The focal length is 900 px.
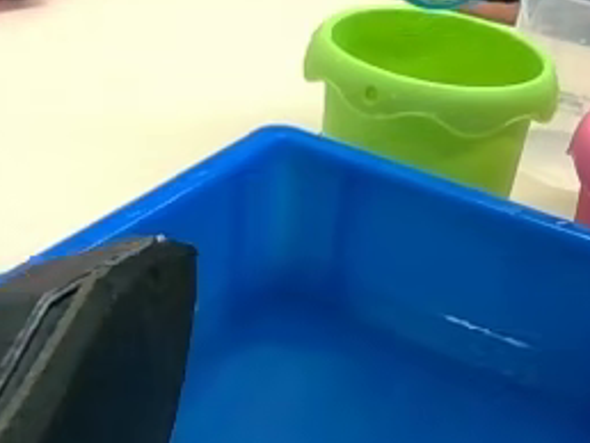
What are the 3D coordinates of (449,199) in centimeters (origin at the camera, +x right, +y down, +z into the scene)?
(5.4, -0.8, 31.4)

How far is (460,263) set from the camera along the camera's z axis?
320 mm

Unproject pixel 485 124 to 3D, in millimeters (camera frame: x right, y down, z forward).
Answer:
(78, -40, 366)

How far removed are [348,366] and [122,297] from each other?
265 mm

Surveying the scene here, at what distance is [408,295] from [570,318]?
6.4 cm

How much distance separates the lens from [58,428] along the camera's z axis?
67mm

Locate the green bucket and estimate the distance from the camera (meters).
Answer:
[431,97], 0.362 meters

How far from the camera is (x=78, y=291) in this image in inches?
3.12

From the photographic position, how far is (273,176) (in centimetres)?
34.1

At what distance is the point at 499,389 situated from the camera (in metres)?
0.326

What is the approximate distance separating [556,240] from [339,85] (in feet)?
0.414

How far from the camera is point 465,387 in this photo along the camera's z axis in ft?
1.080

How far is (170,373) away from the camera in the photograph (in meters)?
0.096

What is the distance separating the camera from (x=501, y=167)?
392 mm
